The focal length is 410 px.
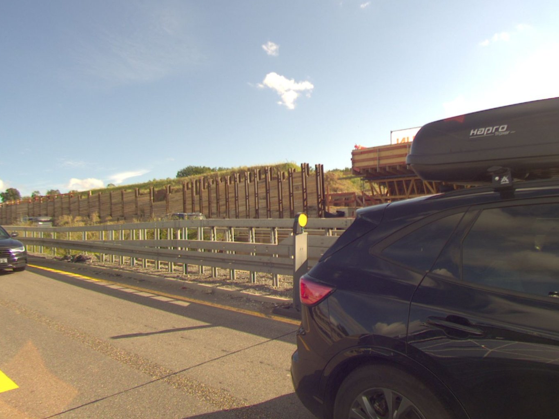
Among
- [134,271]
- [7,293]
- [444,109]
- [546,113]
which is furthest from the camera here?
[134,271]

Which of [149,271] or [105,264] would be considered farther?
[105,264]

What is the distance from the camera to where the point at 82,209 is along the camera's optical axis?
53.7m

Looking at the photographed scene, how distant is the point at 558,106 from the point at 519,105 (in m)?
0.17

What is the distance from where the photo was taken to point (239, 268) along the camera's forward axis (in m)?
8.05

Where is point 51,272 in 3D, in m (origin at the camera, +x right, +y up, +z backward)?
(-6.34, -1.72, -11.61)

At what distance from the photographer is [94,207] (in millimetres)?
51360

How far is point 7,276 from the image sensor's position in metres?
11.0

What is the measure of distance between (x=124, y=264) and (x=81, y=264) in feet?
6.06

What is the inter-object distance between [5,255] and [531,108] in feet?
42.1

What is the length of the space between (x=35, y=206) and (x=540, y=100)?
75.7 meters

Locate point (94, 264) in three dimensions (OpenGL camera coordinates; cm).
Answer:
(-569, -165, -1280)

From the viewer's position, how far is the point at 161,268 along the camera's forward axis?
11405 millimetres

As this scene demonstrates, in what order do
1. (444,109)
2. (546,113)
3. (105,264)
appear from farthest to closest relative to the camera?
(105,264), (444,109), (546,113)

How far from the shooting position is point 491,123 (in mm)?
2084

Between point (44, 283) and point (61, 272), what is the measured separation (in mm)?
2135

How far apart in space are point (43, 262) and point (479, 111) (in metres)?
15.4

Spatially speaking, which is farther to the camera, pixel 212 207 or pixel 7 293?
pixel 212 207

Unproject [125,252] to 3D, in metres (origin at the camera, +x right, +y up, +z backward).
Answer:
(-4.32, -1.17, -11.61)

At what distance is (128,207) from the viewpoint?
4533 centimetres

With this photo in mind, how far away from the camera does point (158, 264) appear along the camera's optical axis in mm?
11227

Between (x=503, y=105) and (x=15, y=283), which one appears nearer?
(x=503, y=105)

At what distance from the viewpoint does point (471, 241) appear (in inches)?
88.6
